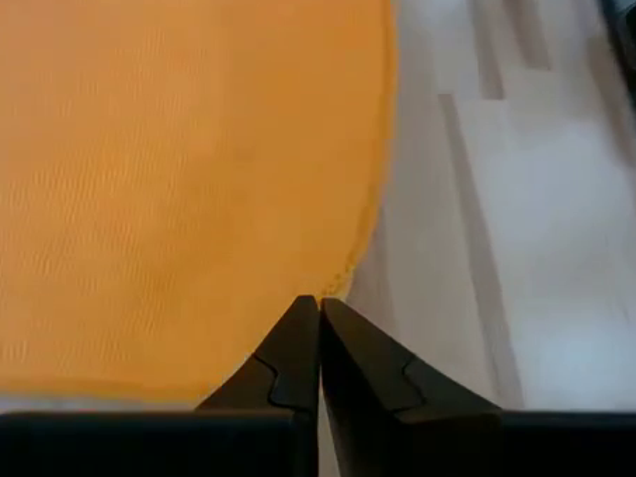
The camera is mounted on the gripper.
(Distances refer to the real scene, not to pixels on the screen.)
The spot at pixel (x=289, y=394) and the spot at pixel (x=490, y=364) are 18.1cm apart.
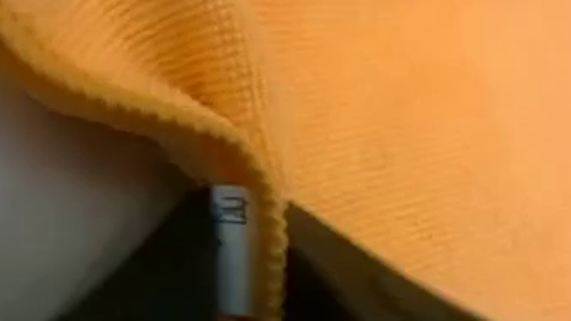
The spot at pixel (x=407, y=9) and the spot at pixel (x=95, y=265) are 8.9cm apart.
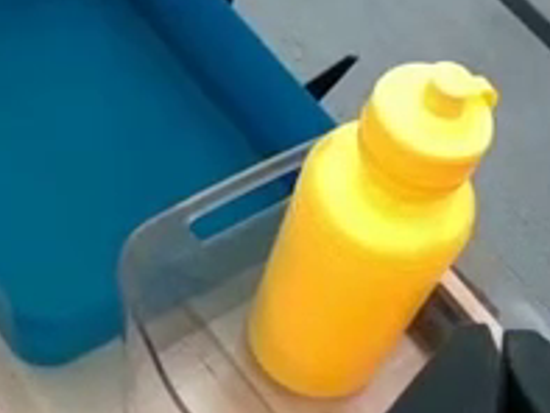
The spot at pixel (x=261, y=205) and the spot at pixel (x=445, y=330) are 12.1cm apart.
